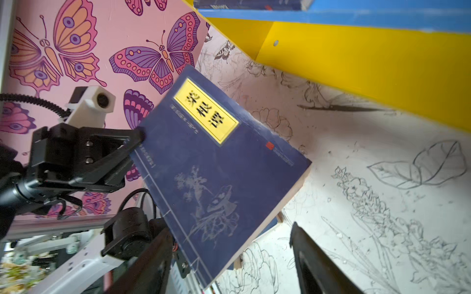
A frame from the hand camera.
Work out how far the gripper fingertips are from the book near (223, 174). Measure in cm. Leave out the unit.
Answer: 7
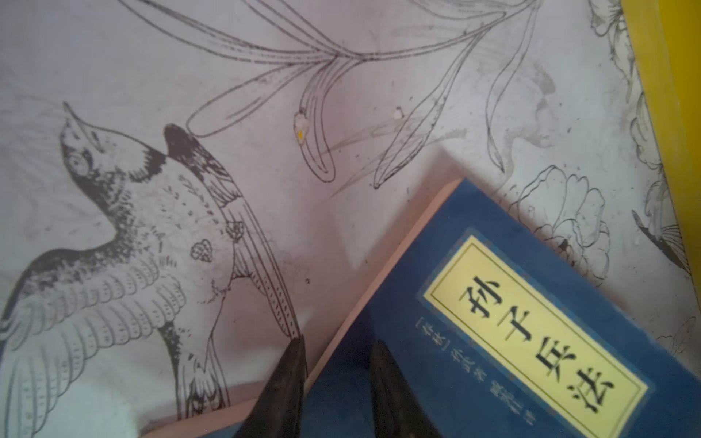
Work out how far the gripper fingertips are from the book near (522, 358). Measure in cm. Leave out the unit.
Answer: 8
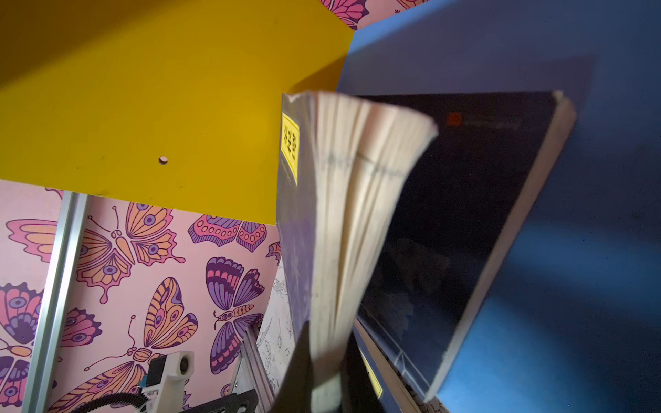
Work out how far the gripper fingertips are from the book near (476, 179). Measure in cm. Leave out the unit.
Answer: 9
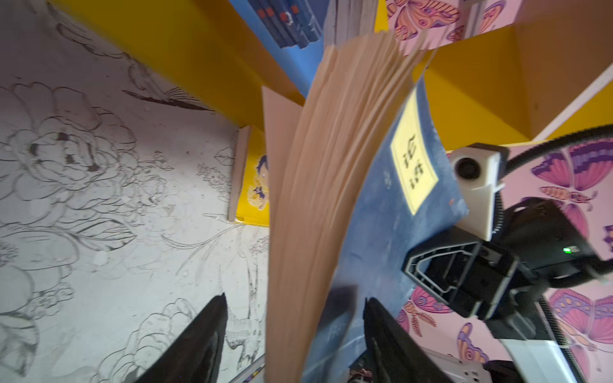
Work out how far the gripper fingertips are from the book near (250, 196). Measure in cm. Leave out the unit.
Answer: 26
